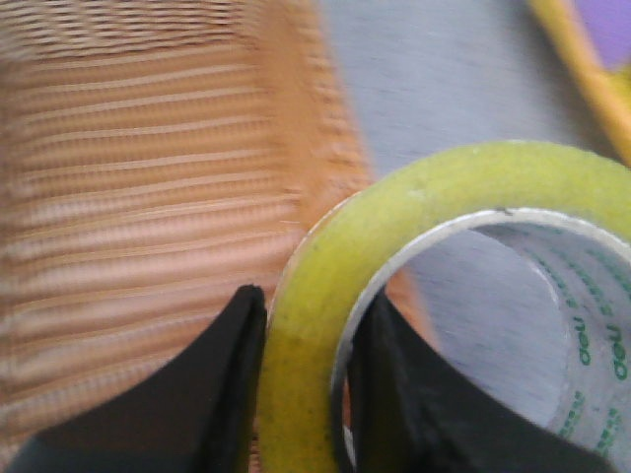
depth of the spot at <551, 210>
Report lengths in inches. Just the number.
4.1
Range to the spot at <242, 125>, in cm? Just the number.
33.9
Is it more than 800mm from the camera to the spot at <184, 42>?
no
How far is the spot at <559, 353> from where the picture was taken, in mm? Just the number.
301
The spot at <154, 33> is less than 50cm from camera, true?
yes
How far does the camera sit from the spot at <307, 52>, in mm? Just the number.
303
